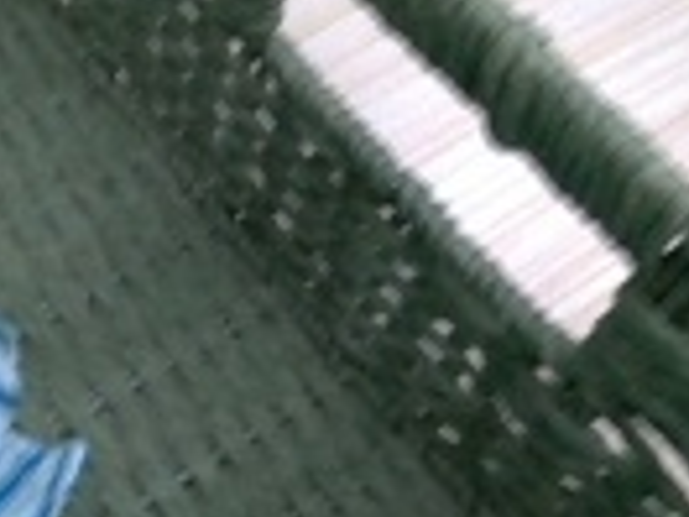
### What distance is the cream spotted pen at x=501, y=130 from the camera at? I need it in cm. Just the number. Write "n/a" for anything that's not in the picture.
n/a

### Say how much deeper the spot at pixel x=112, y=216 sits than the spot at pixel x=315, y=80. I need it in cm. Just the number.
5.4

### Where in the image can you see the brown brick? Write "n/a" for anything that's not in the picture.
n/a

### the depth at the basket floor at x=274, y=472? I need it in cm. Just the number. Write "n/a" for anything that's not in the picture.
24.1

